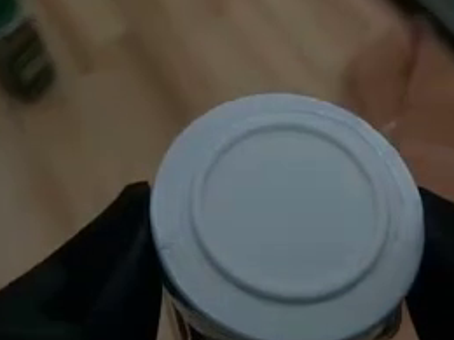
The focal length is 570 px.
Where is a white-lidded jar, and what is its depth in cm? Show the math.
Position in the image: (285, 213)
Endpoints: (164, 155), (402, 297)
Apparent span = sqrt((402 - 164)**2 + (297 - 155)**2) = 277 px
Actual span ~ 4.6 cm
Distance from the camera = focal length * actual span / apparent span = 570 * 4.6 / 277 = 9.5 cm
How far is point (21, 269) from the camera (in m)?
0.447
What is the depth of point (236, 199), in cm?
9.4
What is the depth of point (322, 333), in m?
0.083
